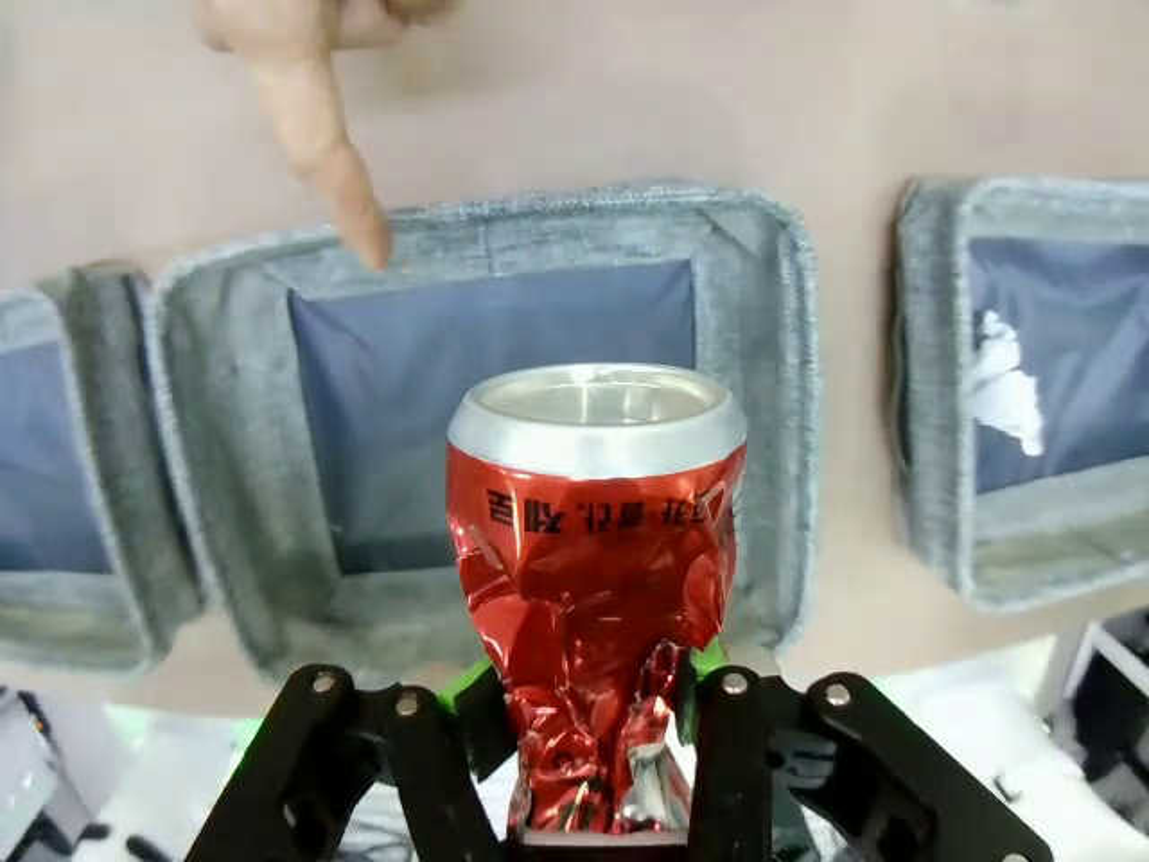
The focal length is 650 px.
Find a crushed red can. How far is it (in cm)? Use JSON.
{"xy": [596, 474], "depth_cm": 10.3}
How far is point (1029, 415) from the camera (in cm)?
30.7
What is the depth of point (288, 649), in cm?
32.0
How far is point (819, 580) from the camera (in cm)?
37.2
